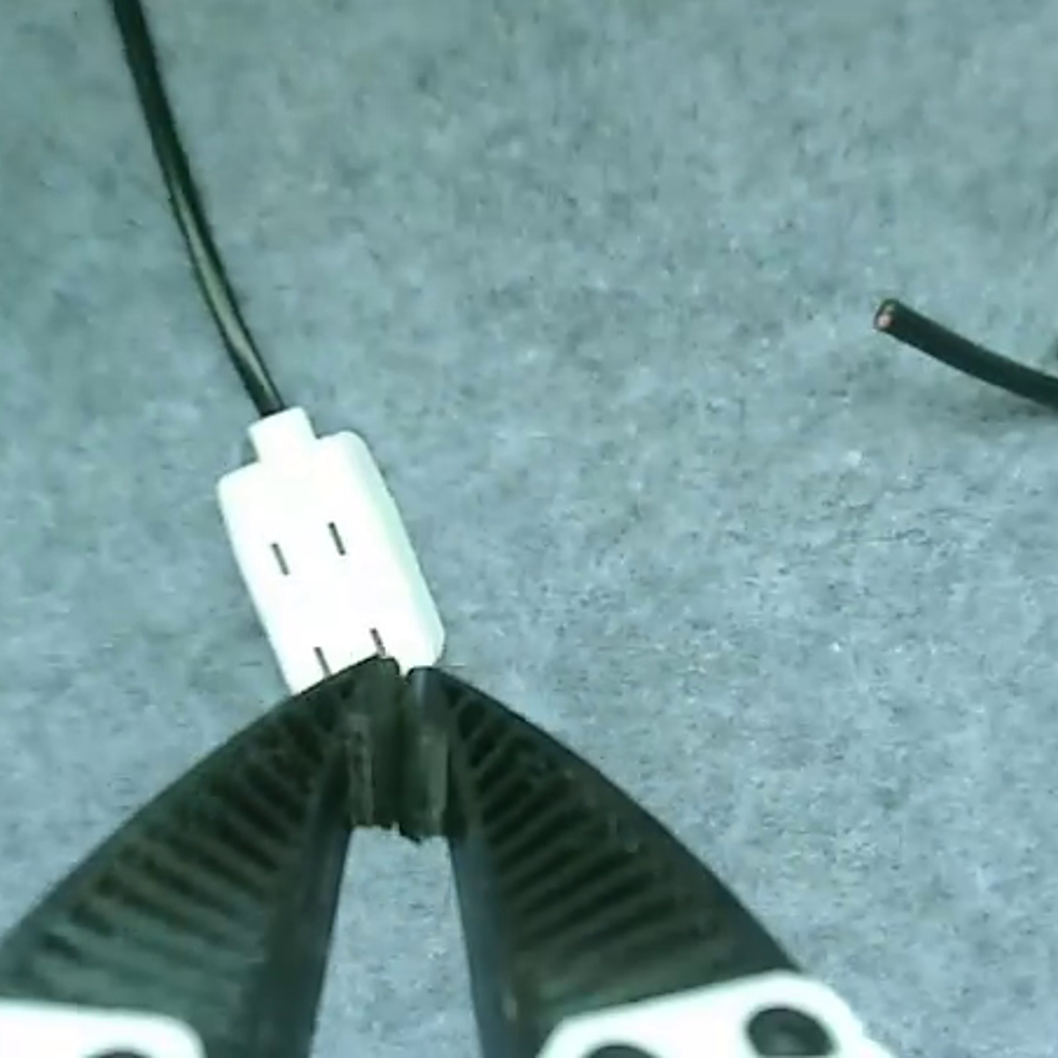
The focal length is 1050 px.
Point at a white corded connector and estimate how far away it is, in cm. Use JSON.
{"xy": [323, 550], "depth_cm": 19.3}
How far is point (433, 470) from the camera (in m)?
0.21
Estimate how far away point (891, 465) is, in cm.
20.0
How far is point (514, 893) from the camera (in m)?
0.09
